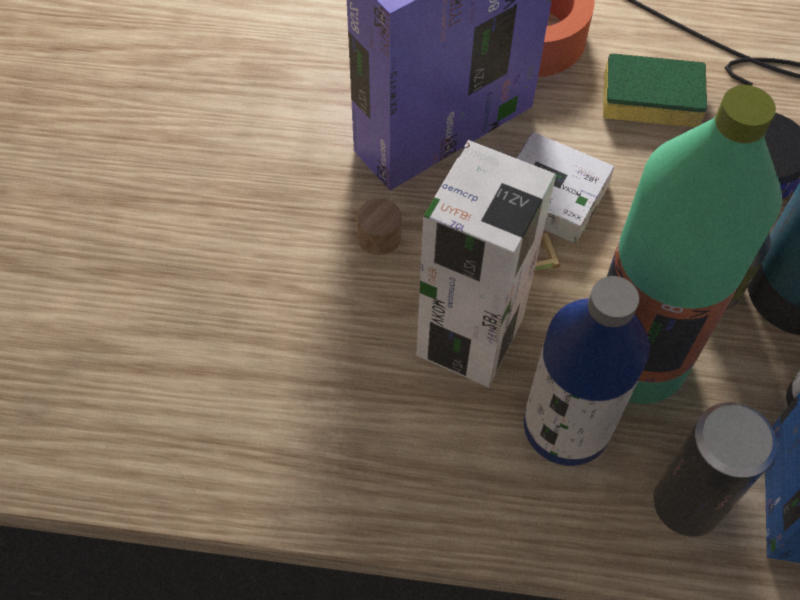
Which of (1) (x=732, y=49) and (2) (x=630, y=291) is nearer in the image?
(2) (x=630, y=291)

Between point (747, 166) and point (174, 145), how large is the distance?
55.1 cm

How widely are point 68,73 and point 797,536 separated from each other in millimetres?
770

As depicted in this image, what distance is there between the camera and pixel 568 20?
3.215ft

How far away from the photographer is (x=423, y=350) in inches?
32.95

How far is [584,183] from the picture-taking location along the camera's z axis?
0.907 metres

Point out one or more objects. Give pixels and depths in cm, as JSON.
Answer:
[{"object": "bottle", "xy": [697, 233], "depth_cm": 62.9}, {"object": "sponge", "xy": [655, 90], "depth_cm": 96.3}]

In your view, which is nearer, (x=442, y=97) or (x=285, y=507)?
(x=285, y=507)

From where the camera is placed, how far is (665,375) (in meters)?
0.787

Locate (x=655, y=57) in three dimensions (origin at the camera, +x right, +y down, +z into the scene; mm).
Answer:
(244, -232, 984)

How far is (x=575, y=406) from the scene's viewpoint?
2.339ft

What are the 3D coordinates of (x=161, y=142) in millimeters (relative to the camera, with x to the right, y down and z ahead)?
(-223, -147, 962)

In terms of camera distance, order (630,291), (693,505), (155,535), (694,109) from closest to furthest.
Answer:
1. (630,291)
2. (693,505)
3. (155,535)
4. (694,109)

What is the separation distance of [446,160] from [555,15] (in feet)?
0.717

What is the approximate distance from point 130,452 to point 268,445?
10.8 centimetres

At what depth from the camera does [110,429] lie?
0.816 meters

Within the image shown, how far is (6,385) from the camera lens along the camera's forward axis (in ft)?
2.738

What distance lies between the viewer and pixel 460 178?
0.693m
